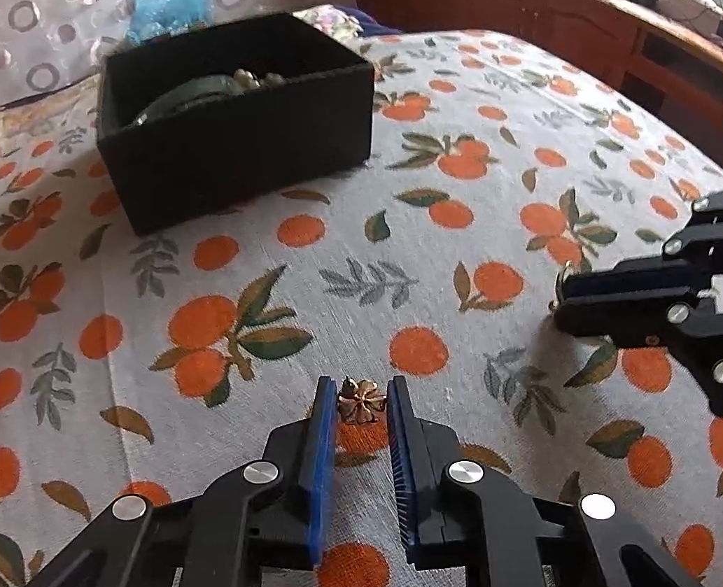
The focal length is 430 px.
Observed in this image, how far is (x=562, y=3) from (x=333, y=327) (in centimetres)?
143.4

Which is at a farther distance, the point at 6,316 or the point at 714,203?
the point at 6,316

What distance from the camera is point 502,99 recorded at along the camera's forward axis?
0.285m

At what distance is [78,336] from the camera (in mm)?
151

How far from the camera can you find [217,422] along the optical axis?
133 millimetres

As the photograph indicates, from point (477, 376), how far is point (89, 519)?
0.473ft

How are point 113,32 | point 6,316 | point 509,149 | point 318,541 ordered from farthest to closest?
point 113,32 → point 509,149 → point 6,316 → point 318,541

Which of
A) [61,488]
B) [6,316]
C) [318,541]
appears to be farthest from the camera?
[6,316]

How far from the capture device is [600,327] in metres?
0.139

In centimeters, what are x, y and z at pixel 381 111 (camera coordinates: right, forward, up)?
(1.3, 26.1, 11.7)

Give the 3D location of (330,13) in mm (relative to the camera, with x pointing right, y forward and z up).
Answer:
(-105, 1209, 926)

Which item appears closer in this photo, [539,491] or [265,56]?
[539,491]

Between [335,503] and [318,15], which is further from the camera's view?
[318,15]

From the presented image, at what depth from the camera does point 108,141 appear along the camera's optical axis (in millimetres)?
142

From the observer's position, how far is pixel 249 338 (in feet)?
0.506

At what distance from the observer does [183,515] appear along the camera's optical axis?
2.77 inches

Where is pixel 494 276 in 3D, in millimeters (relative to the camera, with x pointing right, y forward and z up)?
(56, 176, 7)

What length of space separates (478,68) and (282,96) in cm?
22.8

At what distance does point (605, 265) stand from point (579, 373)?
6.5 centimetres

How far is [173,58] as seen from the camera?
0.748 ft

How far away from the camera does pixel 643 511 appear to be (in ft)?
0.367

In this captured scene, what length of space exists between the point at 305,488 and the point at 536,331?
0.117 meters

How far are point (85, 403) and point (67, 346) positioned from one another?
0.030m
